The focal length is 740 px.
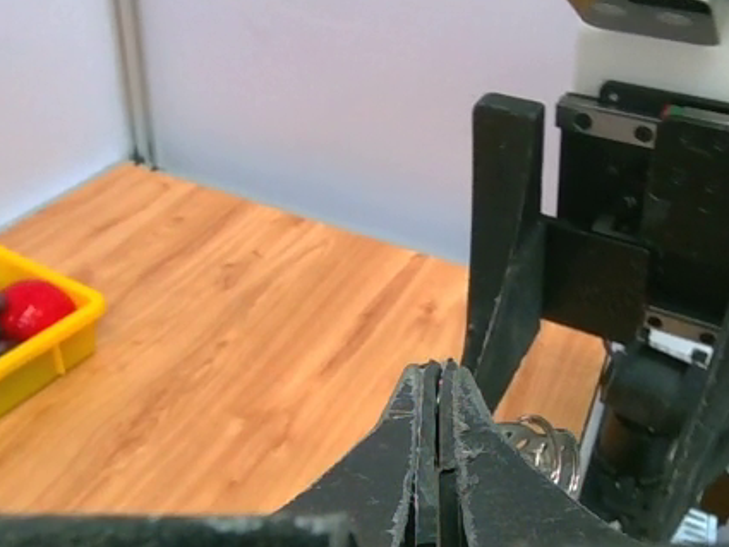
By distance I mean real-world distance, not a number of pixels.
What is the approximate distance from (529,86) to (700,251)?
0.65m

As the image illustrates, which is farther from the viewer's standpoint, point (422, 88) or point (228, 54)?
point (228, 54)

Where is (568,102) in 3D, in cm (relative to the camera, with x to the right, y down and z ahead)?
(6.5, -5.4, 23.0)

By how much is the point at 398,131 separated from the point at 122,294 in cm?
38.0

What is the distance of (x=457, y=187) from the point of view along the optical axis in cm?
94.3

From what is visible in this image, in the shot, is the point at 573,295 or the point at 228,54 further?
the point at 228,54

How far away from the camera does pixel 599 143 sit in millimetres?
236

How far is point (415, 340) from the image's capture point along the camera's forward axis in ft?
2.61

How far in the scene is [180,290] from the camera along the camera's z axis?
84.7 cm

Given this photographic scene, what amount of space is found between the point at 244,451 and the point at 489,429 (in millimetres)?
577

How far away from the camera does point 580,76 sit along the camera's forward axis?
0.23 meters

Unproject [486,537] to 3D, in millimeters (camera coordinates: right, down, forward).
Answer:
(12, 26, 71)

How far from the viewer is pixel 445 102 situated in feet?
2.92

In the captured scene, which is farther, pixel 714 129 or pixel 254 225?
pixel 254 225

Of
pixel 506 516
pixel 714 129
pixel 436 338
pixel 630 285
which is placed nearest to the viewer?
pixel 506 516

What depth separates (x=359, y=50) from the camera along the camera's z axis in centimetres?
91.0

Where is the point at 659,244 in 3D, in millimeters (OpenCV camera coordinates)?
(96, -10, 232)

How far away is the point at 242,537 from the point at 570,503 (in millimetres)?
58

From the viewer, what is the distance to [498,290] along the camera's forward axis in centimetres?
23.8

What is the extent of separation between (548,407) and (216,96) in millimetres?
621

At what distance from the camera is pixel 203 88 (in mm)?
1041

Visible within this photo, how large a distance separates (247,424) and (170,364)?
0.11 meters

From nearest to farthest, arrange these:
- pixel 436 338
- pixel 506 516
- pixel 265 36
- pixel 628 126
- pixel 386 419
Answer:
1. pixel 506 516
2. pixel 386 419
3. pixel 628 126
4. pixel 436 338
5. pixel 265 36
